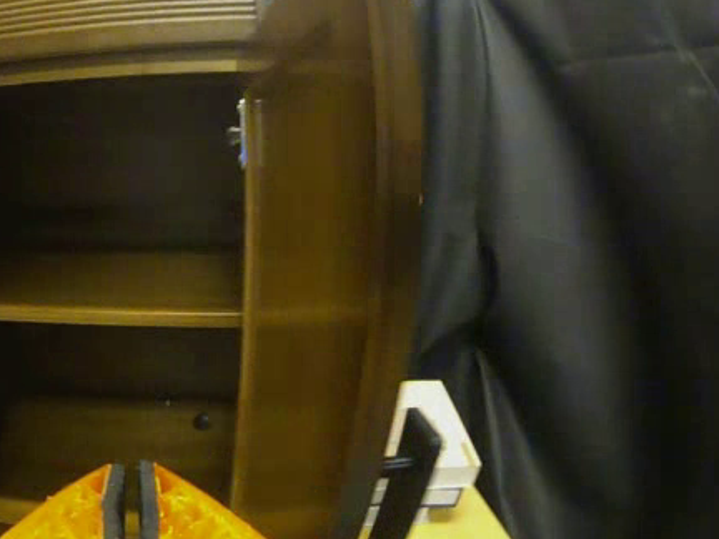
### is the camera less than 56 cm away from point <153, 245>
Reply YES or NO.
NO.

### Which is further off, point <515, 242> or point <260, 290>? Answer in a sentence.
In terms of distance to the camera, between point <515, 242> and point <260, 290> the larger belongs to point <515, 242>.

### I want the one farther from the camera, point <180, 163> or point <531, 345>. Answer in a sentence.
Of point <180, 163> and point <531, 345>, the more distant from the viewpoint is point <531, 345>.

